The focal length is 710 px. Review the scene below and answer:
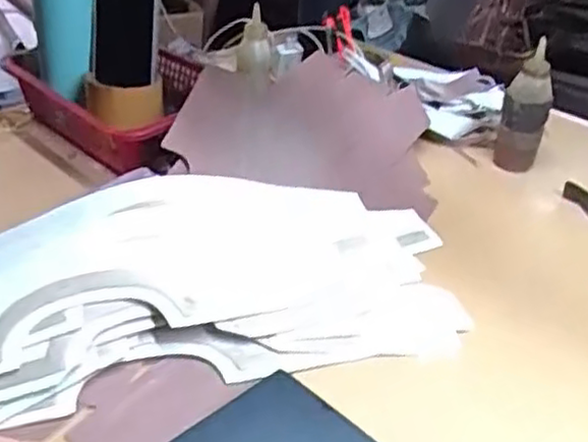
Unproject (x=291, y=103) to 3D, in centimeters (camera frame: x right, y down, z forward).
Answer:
(-0.3, -13.3, 80.1)

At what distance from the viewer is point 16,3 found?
1.741 m

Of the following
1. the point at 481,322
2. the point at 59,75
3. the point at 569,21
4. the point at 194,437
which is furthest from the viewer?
the point at 569,21

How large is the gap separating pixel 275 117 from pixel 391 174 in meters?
0.142

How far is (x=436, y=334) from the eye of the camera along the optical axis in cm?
58.6

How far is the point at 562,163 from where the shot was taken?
0.851 m

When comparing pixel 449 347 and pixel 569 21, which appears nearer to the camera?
pixel 449 347

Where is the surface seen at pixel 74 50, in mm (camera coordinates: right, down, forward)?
(-299, -233, 970)

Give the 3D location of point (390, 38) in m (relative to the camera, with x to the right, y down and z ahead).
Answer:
(0.181, -0.344, 1.333)

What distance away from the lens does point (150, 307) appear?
1.804 feet

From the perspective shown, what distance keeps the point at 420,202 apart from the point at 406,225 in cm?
6.3

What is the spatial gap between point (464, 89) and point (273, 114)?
0.274m

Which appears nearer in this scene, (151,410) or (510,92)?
(151,410)

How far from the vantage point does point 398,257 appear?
2.186 feet

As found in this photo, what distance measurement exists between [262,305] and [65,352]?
0.510 ft

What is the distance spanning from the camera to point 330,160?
76.6 cm

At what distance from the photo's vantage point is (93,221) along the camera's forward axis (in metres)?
0.587

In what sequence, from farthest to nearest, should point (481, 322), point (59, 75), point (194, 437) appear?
point (59, 75) > point (481, 322) > point (194, 437)

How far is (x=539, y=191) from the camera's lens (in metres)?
0.792

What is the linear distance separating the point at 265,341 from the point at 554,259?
1.007ft

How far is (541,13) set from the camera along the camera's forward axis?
2686 millimetres

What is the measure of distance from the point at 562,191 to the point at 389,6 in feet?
1.976

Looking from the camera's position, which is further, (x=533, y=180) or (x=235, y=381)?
(x=533, y=180)
